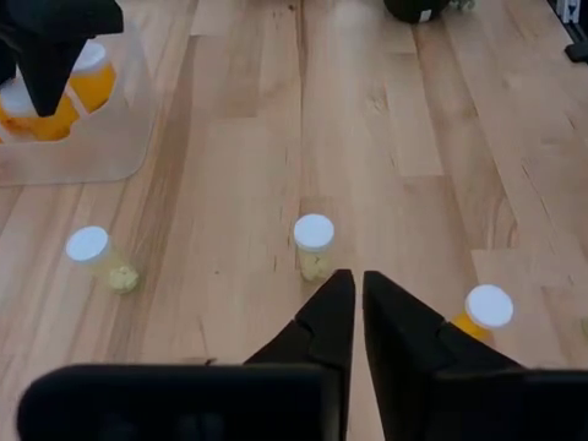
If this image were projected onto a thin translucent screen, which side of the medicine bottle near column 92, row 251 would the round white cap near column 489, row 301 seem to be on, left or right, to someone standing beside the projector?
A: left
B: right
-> B: right
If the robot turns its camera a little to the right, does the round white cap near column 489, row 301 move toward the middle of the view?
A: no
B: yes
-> B: yes
